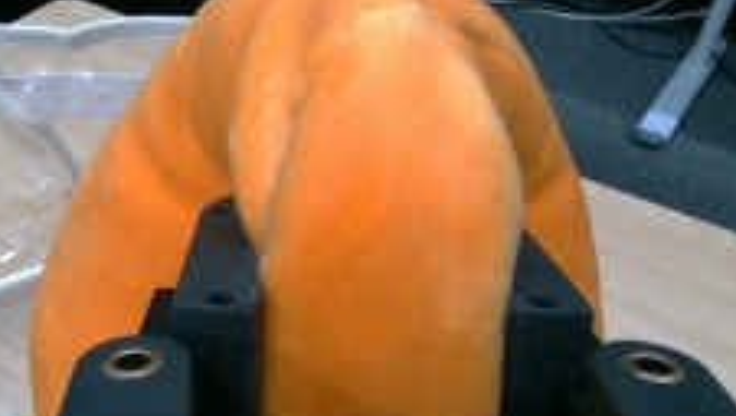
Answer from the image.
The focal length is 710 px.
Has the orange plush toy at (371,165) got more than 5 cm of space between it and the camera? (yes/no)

yes

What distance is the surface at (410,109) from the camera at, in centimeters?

7.5 cm

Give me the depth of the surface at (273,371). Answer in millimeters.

77 mm

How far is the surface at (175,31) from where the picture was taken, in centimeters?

29.1 cm

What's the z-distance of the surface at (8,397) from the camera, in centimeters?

38.0 cm

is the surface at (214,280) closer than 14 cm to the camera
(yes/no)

yes

